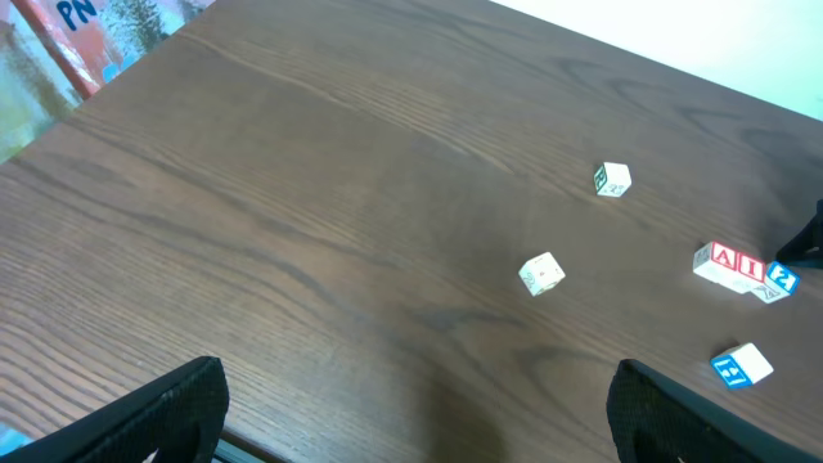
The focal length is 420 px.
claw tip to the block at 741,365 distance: 44 cm.
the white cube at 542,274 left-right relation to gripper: Right.
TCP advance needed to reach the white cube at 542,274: 29 cm.
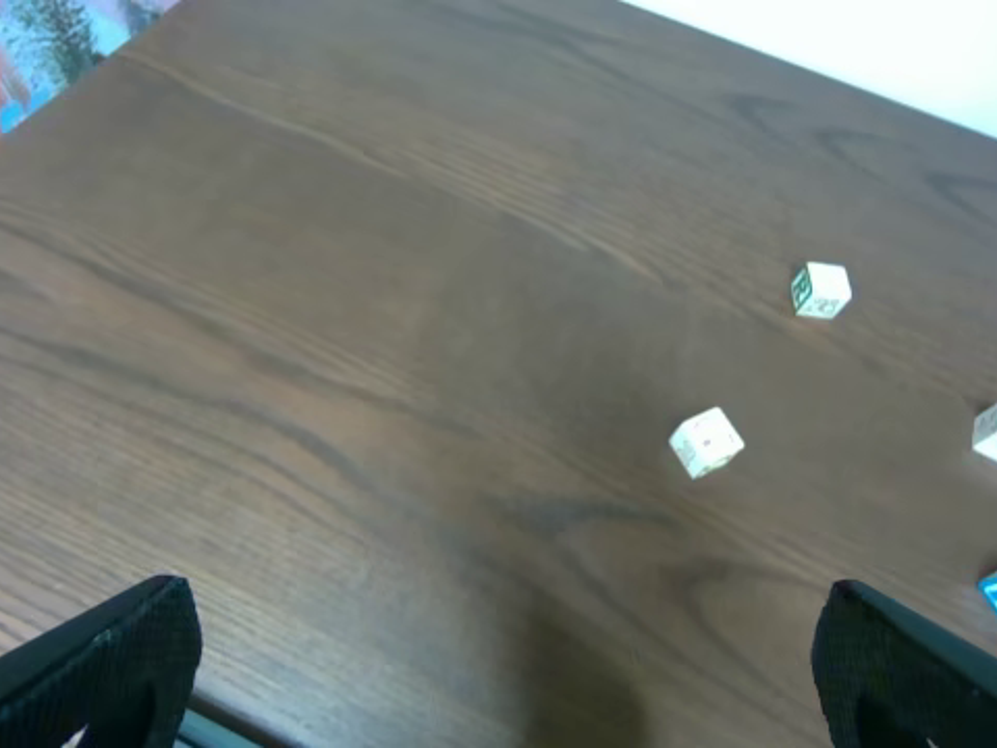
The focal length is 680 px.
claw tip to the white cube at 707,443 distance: 36 cm.
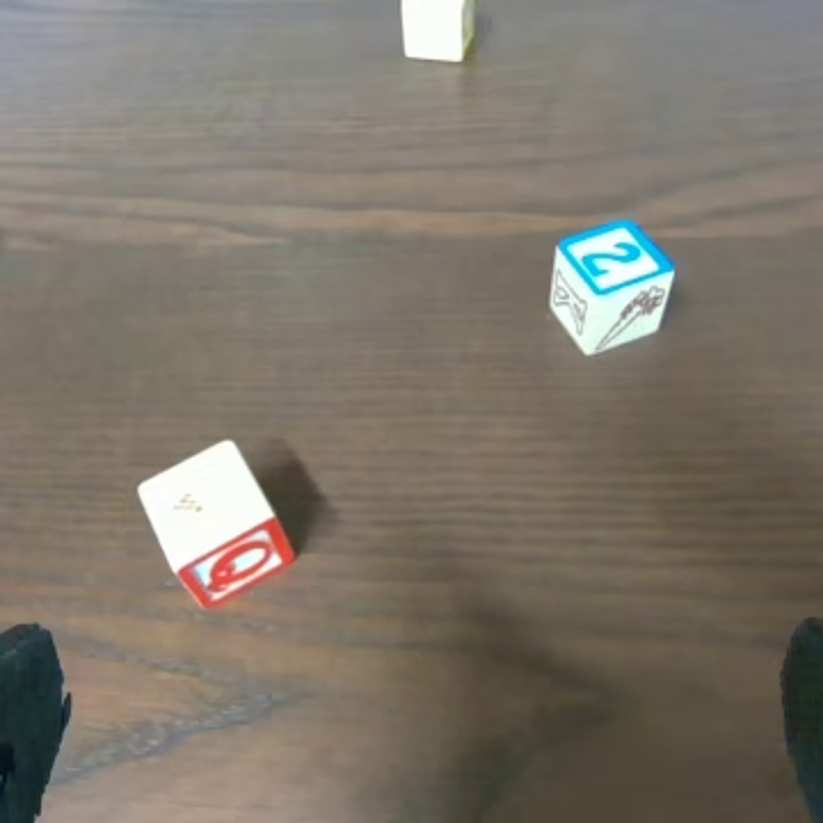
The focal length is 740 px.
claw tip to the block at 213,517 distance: 12 cm.
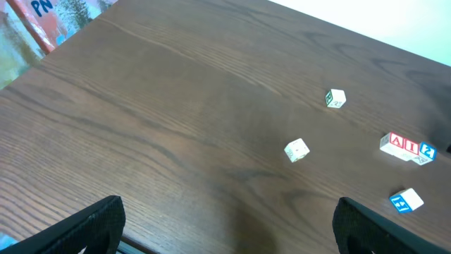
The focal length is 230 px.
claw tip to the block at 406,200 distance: 44 cm.
